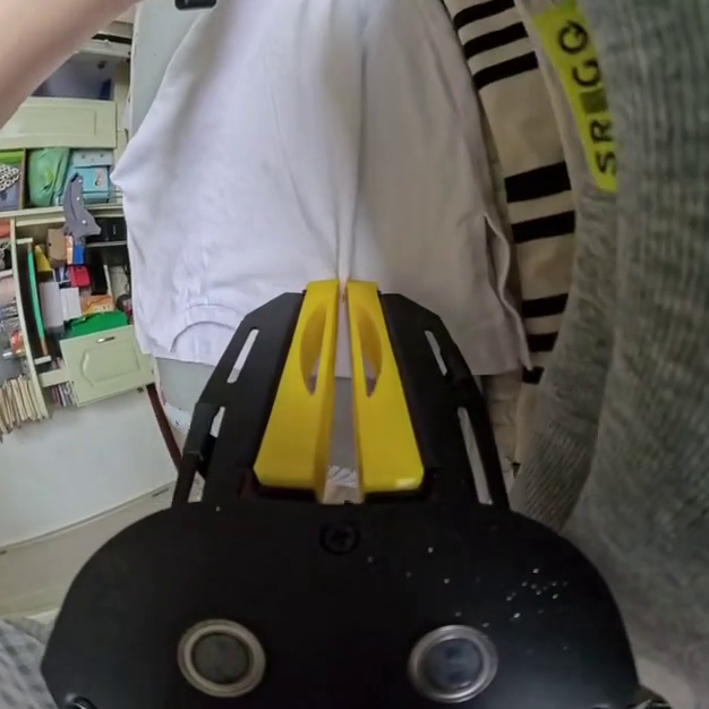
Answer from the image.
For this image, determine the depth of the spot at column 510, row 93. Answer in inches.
4.0
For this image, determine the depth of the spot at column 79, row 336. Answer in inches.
57.2
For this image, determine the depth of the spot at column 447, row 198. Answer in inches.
5.5
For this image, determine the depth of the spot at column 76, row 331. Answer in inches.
60.3
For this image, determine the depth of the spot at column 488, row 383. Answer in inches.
6.4
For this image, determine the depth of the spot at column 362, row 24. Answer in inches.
4.9
